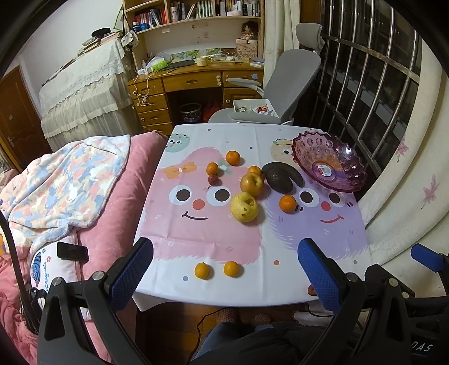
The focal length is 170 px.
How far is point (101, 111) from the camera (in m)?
1.201
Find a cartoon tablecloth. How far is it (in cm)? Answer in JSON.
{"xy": [213, 225], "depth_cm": 43.0}
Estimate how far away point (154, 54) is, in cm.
130.4
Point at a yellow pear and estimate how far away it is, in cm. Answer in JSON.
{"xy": [244, 207], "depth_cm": 38.9}
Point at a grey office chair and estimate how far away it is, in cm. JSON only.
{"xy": [281, 93], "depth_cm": 80.2}
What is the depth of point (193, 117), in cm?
163.4
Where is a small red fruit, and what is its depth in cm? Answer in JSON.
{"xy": [212, 180], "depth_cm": 48.6}
